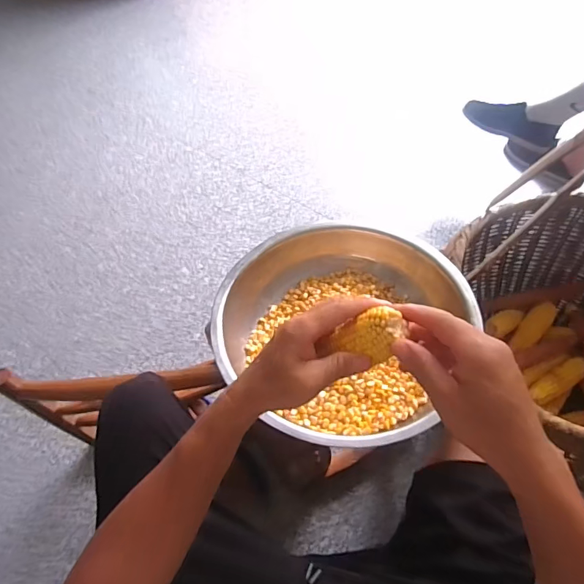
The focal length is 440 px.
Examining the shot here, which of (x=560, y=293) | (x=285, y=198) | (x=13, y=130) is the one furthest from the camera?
(x=13, y=130)

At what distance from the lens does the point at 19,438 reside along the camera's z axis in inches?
39.41

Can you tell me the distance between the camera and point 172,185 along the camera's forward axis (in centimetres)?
139.9

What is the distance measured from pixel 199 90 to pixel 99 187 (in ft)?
1.766

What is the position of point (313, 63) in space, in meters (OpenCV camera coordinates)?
(0.080, -0.861, 1.661)

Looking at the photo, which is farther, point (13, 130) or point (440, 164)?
point (13, 130)

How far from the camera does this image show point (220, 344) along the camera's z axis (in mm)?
610

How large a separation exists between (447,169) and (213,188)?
0.726 meters

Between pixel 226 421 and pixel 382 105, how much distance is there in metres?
1.403

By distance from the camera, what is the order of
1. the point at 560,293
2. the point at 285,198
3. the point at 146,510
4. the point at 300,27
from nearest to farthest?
the point at 146,510 < the point at 560,293 < the point at 285,198 < the point at 300,27

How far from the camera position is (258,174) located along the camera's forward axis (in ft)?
4.568

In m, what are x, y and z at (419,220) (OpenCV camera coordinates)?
(0.363, -0.203, 1.250)

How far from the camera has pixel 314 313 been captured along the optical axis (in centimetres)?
38.2

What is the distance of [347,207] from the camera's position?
4.244ft

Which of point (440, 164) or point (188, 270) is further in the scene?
point (440, 164)

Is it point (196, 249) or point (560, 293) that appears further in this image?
point (196, 249)

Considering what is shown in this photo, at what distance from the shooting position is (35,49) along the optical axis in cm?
203.6

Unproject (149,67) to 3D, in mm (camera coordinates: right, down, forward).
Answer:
(-565, -888, 1737)

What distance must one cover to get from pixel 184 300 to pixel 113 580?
0.856 meters

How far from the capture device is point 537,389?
0.851 meters

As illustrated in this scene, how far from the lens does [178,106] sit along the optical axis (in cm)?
158.5

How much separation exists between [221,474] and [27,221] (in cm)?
126.5

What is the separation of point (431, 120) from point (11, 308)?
1.392 m
